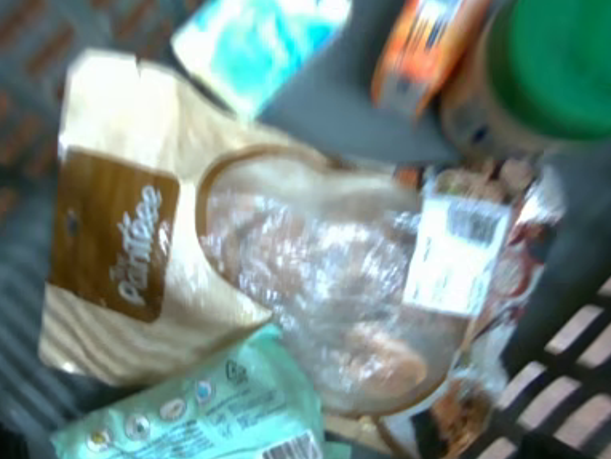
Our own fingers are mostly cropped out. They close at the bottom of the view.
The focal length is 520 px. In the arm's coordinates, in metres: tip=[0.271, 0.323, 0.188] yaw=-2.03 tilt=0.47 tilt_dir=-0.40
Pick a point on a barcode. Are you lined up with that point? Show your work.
Barcode: pixel (296, 455)
Spot straight below the gripper: (271, 350)
Gap right in the image ~ 0.011 m
Gap up in the image ~ -0.048 m
Image right, in the arm's axes = (cos(yaw), sin(yaw)) = (cos(-2.03), sin(-2.03)) = (-0.443, -0.896)
Image up, in the arm's axes = (-sin(yaw), cos(yaw)) = (0.896, -0.443)
Move = gap right * image right + gap up * image up = 0.011 * (-0.443, -0.896) + (-0.048) * (0.896, -0.443) = (-0.048, 0.011) m
Target = tip + move = (0.271, 0.323) + (-0.048, 0.011) = (0.223, 0.334) m
Length of the move = sqrt((-0.048)**2 + 0.011**2) = 0.049 m
Lined up (within 0.02 m)? 0.049 >= 0.02, so no
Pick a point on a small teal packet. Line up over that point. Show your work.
Small teal packet: pixel (207, 447)
Spot straight below the gripper: (271, 350)
Gap right in the image ~ -0.029 m
Gap up in the image ~ -0.045 m
Image right, in the arm's axes = (cos(yaw), sin(yaw)) = (cos(-2.03), sin(-2.03)) = (-0.443, -0.896)
Image up, in the arm's axes = (-sin(yaw), cos(yaw)) = (0.896, -0.443)
Move = gap right * image right + gap up * image up = -0.029 * (-0.443, -0.896) + (-0.045) * (0.896, -0.443) = (-0.027, 0.046) m
Target = tip + move = (0.271, 0.323) + (-0.027, 0.046) = (0.244, 0.369) m
Length of the move = sqrt((-0.027)**2 + 0.046**2) = 0.053 m
Lined up already (within 0.02 m)? 0.053 >= 0.02, so no
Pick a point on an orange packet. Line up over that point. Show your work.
Orange packet: pixel (442, 18)
Spot straight below the gripper: (271, 350)
Gap right in the image ~ 0.069 m
Gap up in the image ~ 0.139 m
Image right, in the arm's axes = (cos(yaw), sin(yaw)) = (cos(-2.03), sin(-2.03)) = (-0.443, -0.896)
Image up, in the arm's axes = (-sin(yaw), cos(yaw)) = (0.896, -0.443)
Move = gap right * image right + gap up * image up = 0.069 * (-0.443, -0.896) + 0.139 * (0.896, -0.443) = (0.094, -0.123) m
Target = tip + move = (0.271, 0.323) + (0.094, -0.123) = (0.365, 0.200) m
Length of the move = sqrt(0.094**2 + (-0.123)**2) = 0.155 m
Lined up already (within 0.02 m)? 0.155 >= 0.02, so no
